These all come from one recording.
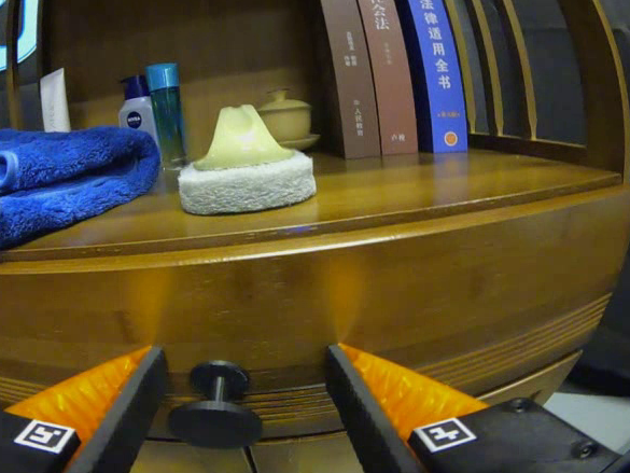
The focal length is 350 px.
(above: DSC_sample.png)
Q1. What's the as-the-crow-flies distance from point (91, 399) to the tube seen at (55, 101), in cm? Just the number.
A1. 40.6

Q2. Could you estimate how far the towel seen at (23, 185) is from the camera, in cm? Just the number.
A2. 13.6

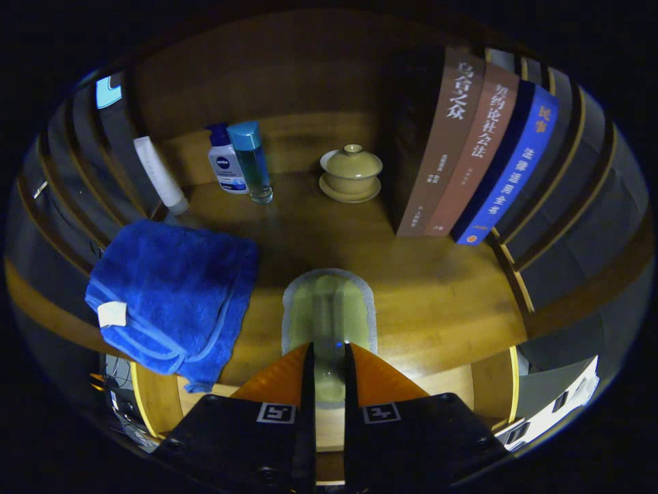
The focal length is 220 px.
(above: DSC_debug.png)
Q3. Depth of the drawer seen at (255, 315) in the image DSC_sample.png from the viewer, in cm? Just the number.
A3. 13.2

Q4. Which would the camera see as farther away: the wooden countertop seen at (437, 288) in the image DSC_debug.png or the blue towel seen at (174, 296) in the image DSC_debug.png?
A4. wooden countertop

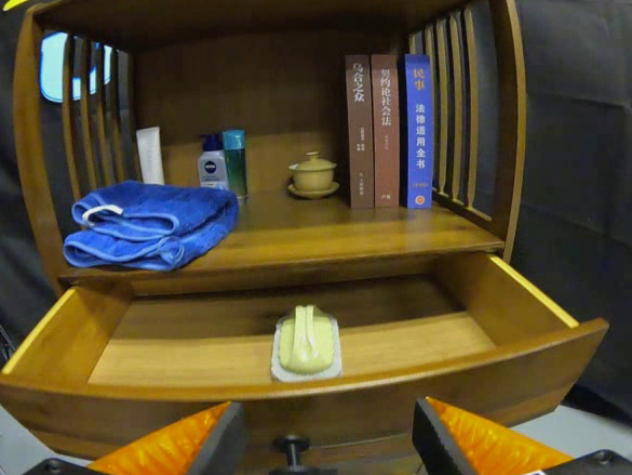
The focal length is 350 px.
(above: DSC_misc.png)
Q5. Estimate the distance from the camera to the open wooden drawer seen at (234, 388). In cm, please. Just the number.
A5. 17.3

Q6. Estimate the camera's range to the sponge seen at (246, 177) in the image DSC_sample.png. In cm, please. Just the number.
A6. 16.6

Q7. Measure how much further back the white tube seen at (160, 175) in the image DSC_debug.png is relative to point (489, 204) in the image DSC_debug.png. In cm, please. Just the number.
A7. 4.1

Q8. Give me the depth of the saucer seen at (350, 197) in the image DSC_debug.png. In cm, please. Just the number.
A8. 29.7

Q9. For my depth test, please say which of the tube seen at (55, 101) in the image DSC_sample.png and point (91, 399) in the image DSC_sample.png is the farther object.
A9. tube seen at (55, 101) in the image DSC_sample.png

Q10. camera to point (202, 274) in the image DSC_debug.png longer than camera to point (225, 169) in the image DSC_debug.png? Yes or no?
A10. No

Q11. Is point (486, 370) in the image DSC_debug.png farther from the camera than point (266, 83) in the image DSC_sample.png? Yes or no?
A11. No

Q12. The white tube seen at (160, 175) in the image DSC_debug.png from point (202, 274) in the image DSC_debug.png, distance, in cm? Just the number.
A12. 20.2

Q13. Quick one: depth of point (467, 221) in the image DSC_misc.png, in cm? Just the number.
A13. 44.5

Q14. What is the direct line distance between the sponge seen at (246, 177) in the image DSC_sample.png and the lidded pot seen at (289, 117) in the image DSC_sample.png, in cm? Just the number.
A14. 22.3

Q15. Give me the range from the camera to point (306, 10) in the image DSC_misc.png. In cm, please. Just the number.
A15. 44.5

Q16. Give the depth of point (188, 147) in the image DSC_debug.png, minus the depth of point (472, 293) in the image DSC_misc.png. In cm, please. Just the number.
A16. -12.1

